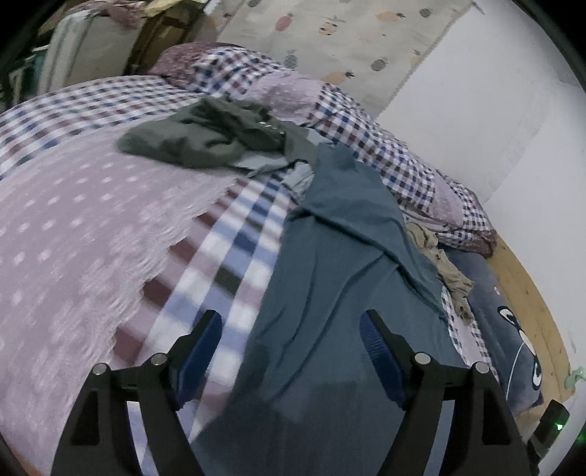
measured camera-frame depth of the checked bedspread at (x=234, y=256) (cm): 20.6
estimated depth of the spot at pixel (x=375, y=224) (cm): 37.1
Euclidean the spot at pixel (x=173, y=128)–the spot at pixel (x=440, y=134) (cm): 145.7
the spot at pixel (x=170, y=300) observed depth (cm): 14.6
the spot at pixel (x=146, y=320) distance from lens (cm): 12.6
